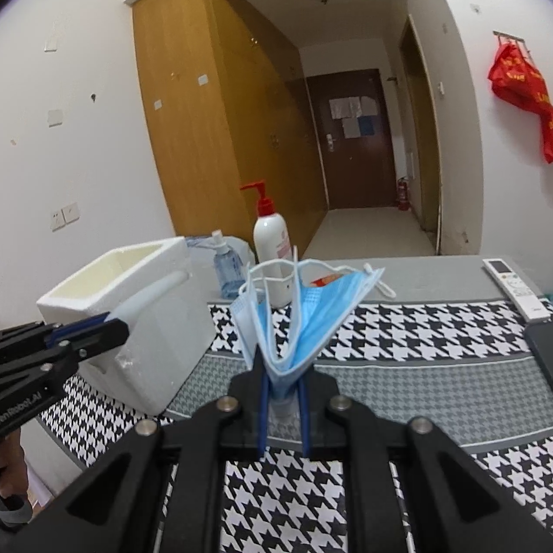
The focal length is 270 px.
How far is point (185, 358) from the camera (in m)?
0.324
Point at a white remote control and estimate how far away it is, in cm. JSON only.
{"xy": [510, 287], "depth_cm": 30.8}
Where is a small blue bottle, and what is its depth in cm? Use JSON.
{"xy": [227, 261], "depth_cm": 46.9}
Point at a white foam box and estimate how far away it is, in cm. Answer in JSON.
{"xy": [142, 373], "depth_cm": 25.1}
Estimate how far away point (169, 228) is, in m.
1.664
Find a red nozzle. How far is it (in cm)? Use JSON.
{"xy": [265, 206], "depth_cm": 37.9}
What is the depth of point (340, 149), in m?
3.359
